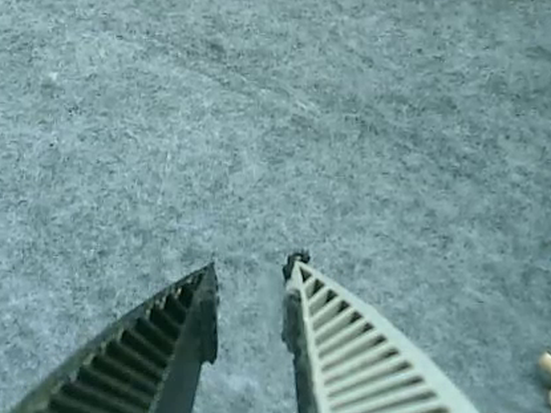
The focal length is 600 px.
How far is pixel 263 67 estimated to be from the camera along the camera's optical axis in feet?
0.710

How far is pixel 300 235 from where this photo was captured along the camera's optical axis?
0.615 ft

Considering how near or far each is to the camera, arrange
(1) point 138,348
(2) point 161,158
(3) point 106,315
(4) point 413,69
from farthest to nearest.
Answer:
(4) point 413,69
(2) point 161,158
(3) point 106,315
(1) point 138,348

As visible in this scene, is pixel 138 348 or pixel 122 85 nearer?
pixel 138 348

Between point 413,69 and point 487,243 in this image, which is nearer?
point 487,243

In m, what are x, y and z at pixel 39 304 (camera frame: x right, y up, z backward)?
(-0.070, -0.029, -0.175)

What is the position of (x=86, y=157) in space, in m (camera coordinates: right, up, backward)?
(-0.063, 0.016, -0.197)

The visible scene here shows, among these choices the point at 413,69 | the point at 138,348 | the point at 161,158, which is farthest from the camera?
the point at 413,69

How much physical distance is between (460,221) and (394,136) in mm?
36

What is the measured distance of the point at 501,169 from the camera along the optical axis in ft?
0.659

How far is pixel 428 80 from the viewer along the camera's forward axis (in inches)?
8.51

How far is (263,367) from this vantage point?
0.169 meters

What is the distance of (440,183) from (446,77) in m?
0.044

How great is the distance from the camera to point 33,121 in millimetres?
203

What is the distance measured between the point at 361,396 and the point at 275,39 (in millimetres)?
159

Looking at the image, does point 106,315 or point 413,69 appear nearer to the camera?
point 106,315

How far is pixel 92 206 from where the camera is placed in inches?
7.44

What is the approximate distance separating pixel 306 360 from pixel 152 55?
149 millimetres

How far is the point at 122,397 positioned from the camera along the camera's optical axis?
0.092m

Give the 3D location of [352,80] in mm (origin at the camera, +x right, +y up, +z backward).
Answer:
(27, 45, -215)

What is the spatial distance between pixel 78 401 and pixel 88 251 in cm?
9.8

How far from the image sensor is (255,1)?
0.756 feet

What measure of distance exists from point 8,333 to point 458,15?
192 mm
